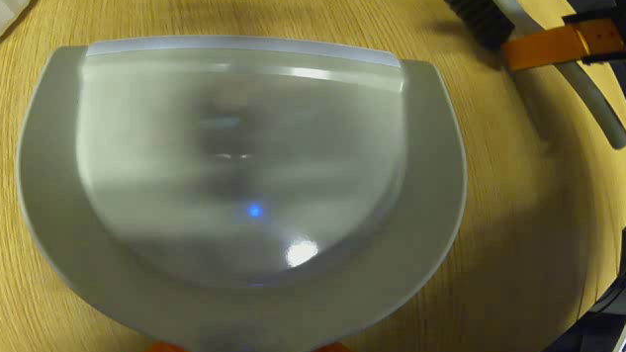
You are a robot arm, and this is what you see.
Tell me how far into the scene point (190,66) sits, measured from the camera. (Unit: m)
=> 0.136 meters
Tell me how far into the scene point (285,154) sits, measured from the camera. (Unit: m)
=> 0.145 meters
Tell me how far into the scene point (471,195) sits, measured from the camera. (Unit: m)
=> 0.175 meters
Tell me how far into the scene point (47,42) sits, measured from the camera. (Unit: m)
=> 0.117 meters
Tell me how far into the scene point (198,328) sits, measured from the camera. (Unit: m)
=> 0.099 meters
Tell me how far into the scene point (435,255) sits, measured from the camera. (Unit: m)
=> 0.119 meters
